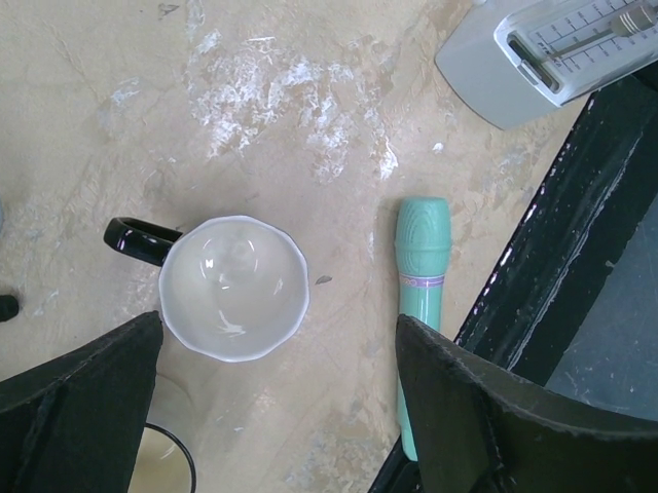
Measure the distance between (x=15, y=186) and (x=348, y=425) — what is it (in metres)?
0.332

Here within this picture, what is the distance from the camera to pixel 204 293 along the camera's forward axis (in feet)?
0.819

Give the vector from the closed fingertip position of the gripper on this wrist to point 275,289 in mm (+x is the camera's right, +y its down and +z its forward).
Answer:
(-15, 0, 112)

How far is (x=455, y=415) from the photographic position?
3.69 inches

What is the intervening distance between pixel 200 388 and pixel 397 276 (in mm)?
192

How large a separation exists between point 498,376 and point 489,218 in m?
0.337

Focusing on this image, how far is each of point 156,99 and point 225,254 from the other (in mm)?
146

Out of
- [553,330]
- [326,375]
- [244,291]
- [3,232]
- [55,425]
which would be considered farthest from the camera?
[553,330]

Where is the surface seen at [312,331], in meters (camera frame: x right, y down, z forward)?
(-0.015, 0.072, 0.377)

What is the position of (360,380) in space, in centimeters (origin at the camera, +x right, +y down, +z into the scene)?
(2.7, 12.0, 39.6)

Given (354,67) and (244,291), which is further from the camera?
(354,67)

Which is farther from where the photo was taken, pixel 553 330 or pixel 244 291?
pixel 553 330

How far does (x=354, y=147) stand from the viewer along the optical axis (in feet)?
1.194

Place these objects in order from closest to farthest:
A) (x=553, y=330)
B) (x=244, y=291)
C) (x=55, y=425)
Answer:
(x=55, y=425) → (x=244, y=291) → (x=553, y=330)

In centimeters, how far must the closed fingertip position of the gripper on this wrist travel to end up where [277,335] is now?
11.0

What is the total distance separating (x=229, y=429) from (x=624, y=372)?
40.2cm

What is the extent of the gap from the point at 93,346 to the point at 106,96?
0.862ft

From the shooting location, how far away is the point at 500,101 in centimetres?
36.1

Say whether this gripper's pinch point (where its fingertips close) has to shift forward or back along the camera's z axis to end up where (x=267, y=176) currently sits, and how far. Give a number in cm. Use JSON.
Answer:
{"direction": "forward", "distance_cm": 20.1}

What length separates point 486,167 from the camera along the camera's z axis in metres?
0.400

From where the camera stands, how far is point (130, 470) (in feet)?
0.379

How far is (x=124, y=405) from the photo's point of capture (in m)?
0.111

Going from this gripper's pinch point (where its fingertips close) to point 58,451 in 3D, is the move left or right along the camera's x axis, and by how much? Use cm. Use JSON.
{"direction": "left", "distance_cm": 3.4}

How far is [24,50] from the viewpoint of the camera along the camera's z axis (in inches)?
11.41

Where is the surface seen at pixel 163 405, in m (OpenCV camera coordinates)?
(-0.120, 0.116, 0.312)

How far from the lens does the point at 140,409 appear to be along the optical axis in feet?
0.404
